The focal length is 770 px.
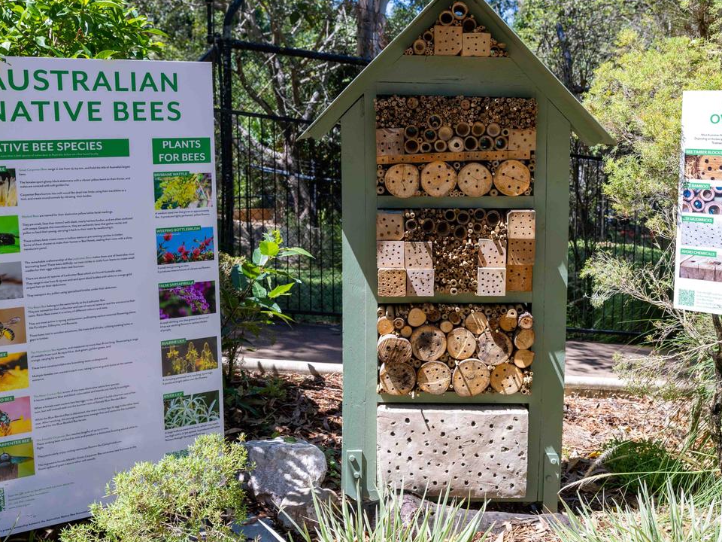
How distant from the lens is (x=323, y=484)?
4.53 meters

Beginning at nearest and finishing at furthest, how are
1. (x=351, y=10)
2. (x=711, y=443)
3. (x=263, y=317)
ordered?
(x=711, y=443) → (x=263, y=317) → (x=351, y=10)

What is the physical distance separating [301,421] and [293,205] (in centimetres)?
861

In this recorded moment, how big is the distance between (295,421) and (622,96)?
3086 mm

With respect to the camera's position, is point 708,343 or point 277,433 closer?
point 708,343

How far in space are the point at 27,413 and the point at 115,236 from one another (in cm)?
96

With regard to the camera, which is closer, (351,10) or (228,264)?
(228,264)

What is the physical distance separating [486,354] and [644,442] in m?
1.56

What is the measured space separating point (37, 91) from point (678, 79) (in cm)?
360

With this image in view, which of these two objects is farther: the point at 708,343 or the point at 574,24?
the point at 574,24

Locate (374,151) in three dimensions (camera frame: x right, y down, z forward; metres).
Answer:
(0.07, -0.60, 3.88)

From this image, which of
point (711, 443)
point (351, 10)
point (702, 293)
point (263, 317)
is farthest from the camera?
point (351, 10)

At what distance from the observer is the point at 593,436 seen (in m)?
5.46

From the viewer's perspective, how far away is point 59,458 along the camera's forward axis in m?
3.81

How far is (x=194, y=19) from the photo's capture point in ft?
51.8

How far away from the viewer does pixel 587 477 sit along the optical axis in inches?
173

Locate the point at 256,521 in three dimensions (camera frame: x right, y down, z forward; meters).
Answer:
(-0.56, 1.34, 4.11)

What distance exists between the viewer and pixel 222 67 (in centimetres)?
751

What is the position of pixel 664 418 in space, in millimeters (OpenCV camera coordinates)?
(2081, 1014, 5300)

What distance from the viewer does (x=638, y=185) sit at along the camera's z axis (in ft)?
15.3

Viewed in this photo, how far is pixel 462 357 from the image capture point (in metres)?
3.94

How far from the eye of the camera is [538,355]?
403 cm

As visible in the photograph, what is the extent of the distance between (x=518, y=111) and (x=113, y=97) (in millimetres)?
2002
